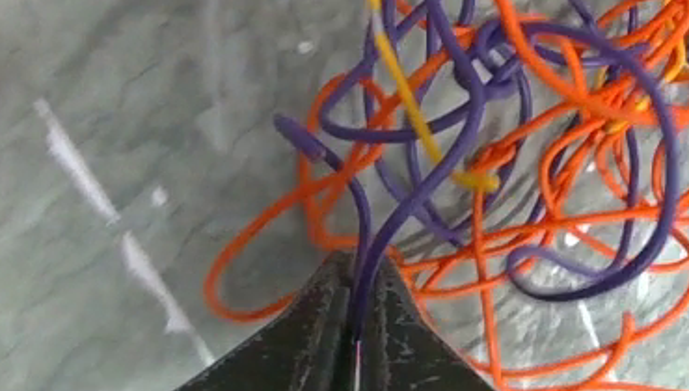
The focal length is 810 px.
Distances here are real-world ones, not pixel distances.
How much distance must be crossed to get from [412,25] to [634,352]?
11.6 cm

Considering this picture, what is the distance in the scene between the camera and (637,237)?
0.626 ft

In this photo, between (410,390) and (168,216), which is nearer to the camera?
(410,390)

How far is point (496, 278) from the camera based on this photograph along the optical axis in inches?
6.98

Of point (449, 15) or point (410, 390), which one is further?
point (449, 15)

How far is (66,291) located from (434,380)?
3.11 inches

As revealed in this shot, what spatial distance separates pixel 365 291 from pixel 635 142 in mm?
89

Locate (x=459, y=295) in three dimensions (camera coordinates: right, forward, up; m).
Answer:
(0.026, 0.177, -0.022)

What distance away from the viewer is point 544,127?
169 mm

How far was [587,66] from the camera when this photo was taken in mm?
160

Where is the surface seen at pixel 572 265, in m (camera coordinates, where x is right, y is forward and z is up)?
(0.053, 0.184, -0.016)

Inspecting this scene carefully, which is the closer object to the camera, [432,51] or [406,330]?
[406,330]

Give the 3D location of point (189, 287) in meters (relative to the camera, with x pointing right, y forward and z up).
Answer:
(-0.028, 0.150, -0.017)

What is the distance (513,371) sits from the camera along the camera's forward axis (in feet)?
0.63

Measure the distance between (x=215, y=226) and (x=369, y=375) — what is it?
65 mm

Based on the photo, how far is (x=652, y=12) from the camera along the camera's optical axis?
16.6cm

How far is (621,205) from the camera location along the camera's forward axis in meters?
0.19

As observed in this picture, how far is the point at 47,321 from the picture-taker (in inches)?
5.57

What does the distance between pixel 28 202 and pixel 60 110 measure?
0.02 m

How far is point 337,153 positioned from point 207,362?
0.05m

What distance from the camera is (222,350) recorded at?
157mm
